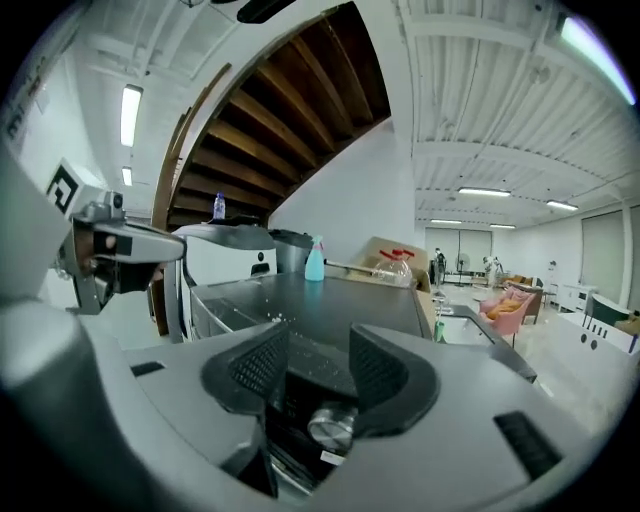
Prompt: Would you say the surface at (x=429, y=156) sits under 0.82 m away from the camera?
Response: no

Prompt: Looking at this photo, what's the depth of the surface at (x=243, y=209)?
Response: roughly 1.86 m

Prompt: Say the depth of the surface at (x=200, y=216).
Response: roughly 1.50 m

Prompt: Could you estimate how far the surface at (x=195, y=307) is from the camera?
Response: roughly 0.32 m

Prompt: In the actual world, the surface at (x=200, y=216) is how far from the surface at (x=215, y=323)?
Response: roughly 1.85 m

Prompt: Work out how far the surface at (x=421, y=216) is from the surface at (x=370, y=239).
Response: roughly 4.40 m

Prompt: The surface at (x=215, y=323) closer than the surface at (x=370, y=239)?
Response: yes

